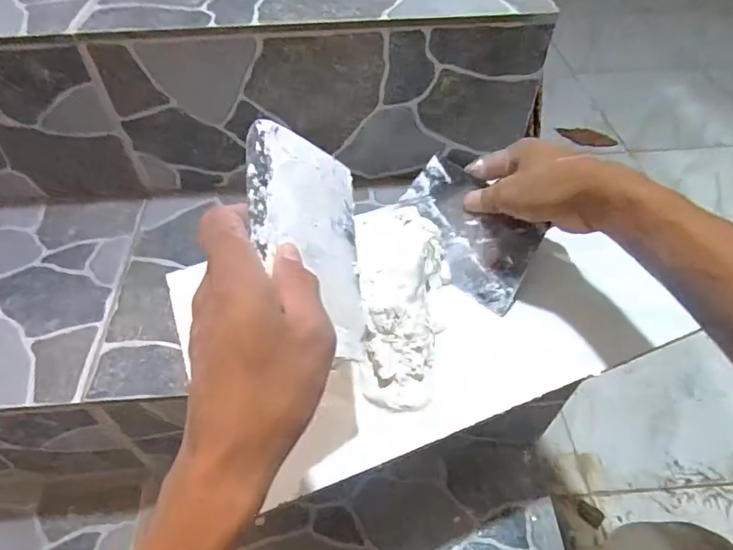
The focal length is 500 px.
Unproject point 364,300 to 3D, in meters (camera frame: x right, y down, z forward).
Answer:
(-0.002, 0.020, 0.383)

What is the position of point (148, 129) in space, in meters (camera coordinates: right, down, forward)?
(-0.214, -0.143, 0.487)

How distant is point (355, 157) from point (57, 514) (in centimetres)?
47.0

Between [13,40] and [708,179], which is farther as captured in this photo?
[708,179]

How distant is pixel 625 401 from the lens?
0.84 meters

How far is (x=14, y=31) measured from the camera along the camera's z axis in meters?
0.40

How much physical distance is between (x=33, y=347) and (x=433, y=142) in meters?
0.41

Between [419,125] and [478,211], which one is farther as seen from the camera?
[419,125]

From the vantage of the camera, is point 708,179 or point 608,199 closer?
point 608,199

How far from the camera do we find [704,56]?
4.945 feet

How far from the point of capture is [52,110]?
457mm

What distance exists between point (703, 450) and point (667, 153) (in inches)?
28.41

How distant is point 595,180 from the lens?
0.34 m

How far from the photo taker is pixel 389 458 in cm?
35.2

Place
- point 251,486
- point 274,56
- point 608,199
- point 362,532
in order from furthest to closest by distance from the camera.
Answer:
point 362,532, point 274,56, point 608,199, point 251,486

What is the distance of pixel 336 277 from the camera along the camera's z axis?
1.044 feet

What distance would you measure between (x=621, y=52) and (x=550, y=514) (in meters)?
1.54

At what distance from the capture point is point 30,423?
41.8 cm

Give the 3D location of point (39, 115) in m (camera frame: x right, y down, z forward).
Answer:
(-0.303, -0.148, 0.460)

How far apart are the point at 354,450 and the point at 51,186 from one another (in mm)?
423

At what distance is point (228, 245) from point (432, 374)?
8.16 inches

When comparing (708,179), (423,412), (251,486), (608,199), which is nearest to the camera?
(251,486)

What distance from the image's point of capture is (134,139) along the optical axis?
1.599 ft
